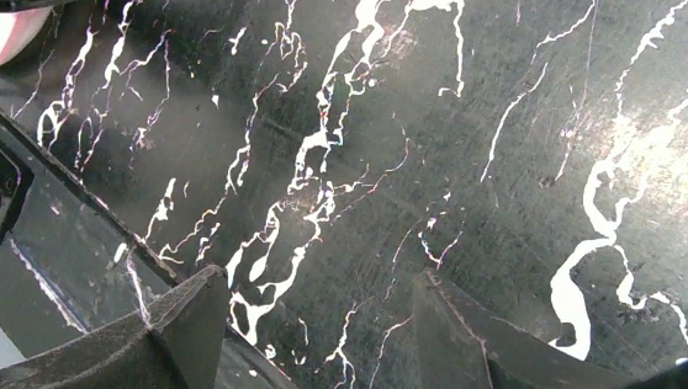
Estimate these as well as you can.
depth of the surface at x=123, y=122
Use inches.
The depth is 13.4 inches.
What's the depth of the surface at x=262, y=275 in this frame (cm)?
I'd estimate 27.4 centimetres.
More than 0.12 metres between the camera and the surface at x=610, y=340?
yes
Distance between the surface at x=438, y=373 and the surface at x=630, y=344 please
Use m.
Best guess: 0.121 metres.
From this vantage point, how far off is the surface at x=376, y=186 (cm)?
24.8 centimetres or so.
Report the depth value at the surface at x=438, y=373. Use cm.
I'd say 10.6 centimetres.
